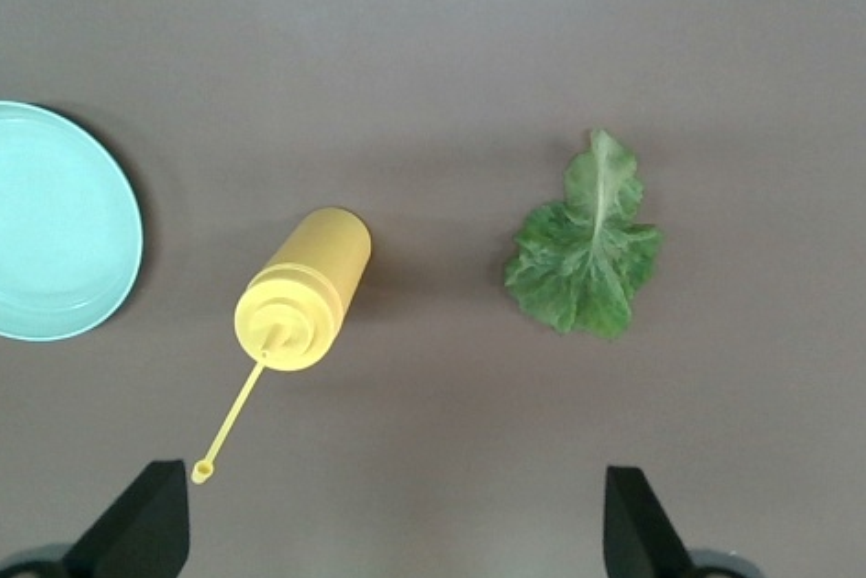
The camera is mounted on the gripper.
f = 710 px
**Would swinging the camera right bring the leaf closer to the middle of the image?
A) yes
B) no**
A

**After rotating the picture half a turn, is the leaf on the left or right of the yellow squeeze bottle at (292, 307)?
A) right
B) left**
B

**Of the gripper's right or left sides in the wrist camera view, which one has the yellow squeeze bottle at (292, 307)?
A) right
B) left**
B

